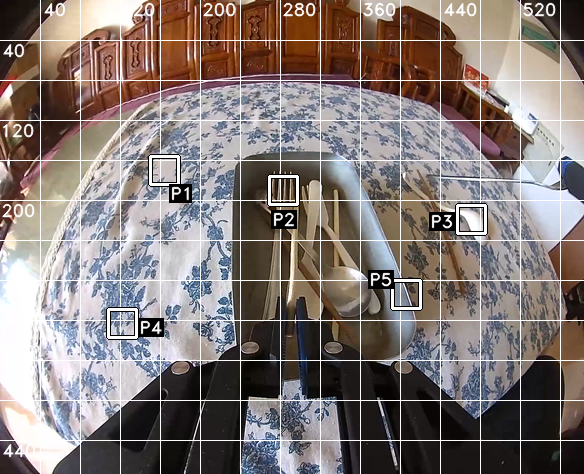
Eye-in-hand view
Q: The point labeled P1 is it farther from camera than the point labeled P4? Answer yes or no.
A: yes
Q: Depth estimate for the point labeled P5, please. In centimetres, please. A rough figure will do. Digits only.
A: 14
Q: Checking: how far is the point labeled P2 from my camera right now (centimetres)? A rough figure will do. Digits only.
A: 24
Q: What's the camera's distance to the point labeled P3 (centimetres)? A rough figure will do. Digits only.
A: 24
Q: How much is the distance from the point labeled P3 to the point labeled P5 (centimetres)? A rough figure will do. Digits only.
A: 21
